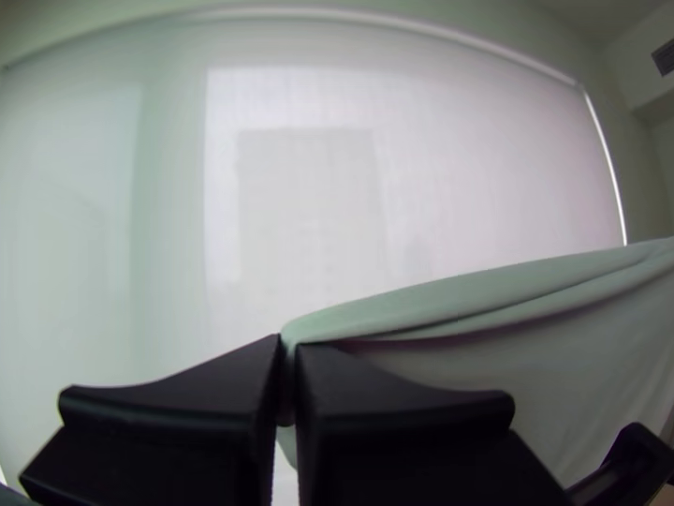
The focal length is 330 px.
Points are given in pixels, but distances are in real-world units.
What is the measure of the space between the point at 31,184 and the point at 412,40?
878 mm

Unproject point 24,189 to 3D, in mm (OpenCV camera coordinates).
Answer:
(-607, -133, 405)

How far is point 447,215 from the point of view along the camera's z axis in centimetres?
57.8

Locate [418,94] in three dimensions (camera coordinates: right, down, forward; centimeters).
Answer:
(17.8, -32.3, 59.6)

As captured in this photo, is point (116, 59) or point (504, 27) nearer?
point (116, 59)

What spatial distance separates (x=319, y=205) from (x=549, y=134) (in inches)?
26.09

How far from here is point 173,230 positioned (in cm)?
47.3

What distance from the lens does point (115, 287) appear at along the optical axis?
439 mm

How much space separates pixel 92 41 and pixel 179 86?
0.309 metres

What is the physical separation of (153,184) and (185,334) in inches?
10.19

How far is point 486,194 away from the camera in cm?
60.3

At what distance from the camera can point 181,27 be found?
1.663 ft

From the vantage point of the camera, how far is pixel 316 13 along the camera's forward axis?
1.877ft

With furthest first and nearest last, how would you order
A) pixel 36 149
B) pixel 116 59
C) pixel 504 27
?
1. pixel 504 27
2. pixel 116 59
3. pixel 36 149

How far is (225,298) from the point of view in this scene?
18.92 inches

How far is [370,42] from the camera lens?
591mm

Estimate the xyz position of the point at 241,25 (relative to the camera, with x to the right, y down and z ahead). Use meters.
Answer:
(-0.179, -0.482, 0.537)

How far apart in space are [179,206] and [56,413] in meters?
0.472

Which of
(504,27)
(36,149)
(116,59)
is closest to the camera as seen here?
(36,149)

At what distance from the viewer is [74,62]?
1.466 ft

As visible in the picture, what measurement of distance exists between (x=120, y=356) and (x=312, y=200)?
417 millimetres

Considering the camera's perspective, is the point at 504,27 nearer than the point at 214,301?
No

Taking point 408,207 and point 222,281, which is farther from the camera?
point 408,207
